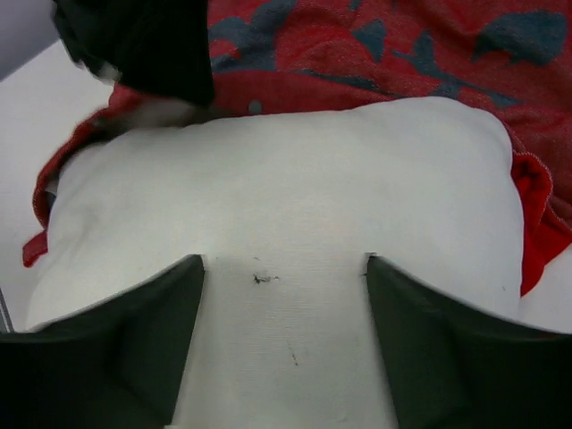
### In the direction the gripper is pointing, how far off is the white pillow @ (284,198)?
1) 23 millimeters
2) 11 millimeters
1

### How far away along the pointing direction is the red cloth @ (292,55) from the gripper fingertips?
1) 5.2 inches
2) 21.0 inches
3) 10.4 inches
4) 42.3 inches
3

